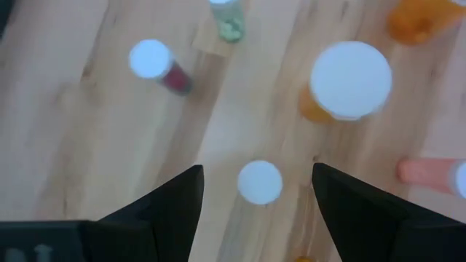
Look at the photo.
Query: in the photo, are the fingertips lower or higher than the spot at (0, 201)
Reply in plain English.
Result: The fingertips are higher in the photo.
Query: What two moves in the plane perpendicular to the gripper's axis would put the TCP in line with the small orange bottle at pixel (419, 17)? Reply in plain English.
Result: In the gripper's frame, pointing the fingers straight at the small orange bottle at pixel (419, 17) calls for a shift of 5.0 inches to the right and 3.0 inches up.
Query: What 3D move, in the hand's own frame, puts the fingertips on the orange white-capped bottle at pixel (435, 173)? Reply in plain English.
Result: In the end effector's frame, the offset from the fingertips to the orange white-capped bottle at pixel (435, 173) is 4.7 inches to the right, 0.8 inches down and 1.4 inches forward.
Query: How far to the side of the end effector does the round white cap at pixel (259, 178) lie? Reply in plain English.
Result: Compared with the fingertips, the round white cap at pixel (259, 178) sits off to the side by 0.2 inches to the right.
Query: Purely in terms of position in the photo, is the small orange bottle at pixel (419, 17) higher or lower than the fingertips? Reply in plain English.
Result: The small orange bottle at pixel (419, 17) is higher in the photo.
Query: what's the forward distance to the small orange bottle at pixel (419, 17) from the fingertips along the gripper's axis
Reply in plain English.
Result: The approach-axis offset between the TCP and the small orange bottle at pixel (419, 17) is 3.8 inches.
